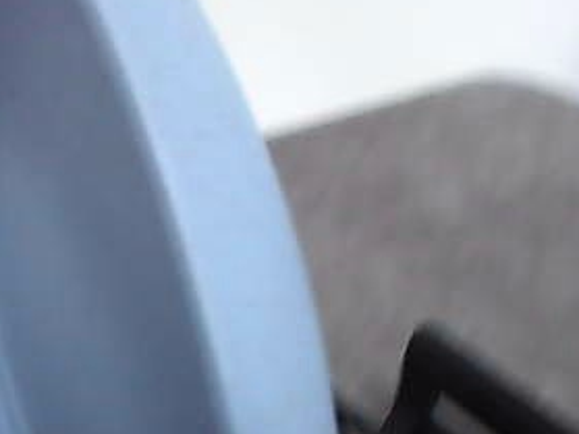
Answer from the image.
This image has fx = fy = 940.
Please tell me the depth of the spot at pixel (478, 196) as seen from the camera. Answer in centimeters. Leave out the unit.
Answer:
66
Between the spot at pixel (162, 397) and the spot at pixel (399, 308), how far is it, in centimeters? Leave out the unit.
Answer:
39
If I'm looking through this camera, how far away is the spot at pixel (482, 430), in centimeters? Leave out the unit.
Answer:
39
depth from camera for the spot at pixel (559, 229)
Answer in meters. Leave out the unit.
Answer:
0.63
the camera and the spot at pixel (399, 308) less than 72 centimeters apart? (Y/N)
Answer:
Y
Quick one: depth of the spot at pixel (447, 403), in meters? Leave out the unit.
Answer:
0.39
